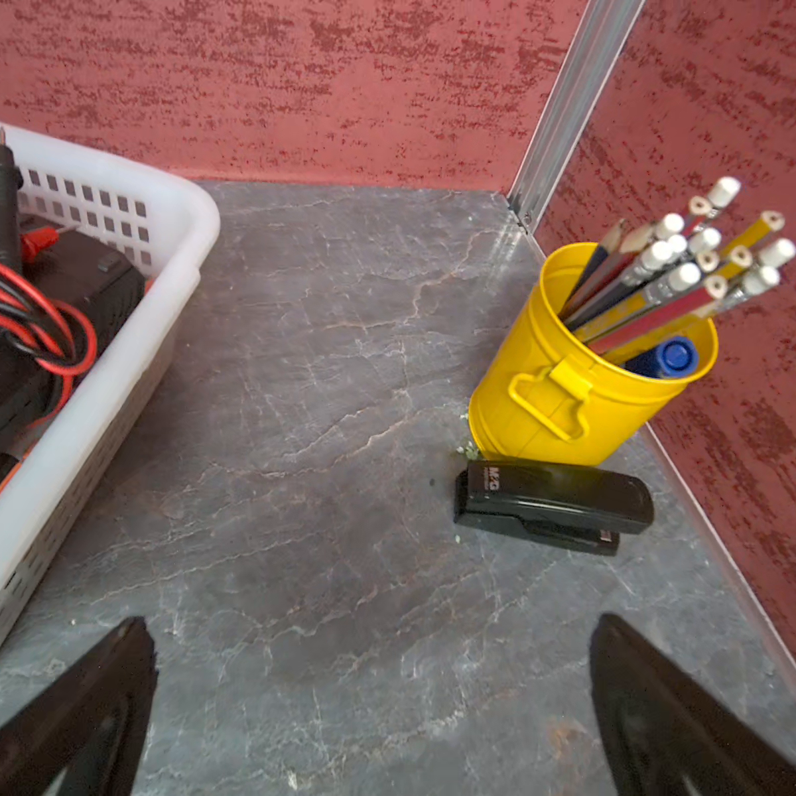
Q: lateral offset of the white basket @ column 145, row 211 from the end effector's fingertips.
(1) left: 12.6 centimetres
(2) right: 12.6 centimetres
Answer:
1
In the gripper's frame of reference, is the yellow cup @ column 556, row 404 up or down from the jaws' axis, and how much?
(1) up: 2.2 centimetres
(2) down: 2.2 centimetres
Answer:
2
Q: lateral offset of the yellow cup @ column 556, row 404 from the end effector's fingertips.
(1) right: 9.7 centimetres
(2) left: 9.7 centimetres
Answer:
1
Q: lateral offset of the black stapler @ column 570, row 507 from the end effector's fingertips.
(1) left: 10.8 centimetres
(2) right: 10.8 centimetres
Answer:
2
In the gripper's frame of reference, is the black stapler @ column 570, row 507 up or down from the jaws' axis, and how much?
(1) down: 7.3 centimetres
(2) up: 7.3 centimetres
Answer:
1
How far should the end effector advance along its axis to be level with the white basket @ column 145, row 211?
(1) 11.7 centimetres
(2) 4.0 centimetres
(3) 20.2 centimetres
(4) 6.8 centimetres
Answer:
3
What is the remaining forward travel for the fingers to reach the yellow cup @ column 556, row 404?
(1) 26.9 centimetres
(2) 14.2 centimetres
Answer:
2
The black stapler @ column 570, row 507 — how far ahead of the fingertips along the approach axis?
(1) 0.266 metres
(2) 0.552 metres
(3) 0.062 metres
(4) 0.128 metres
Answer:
4
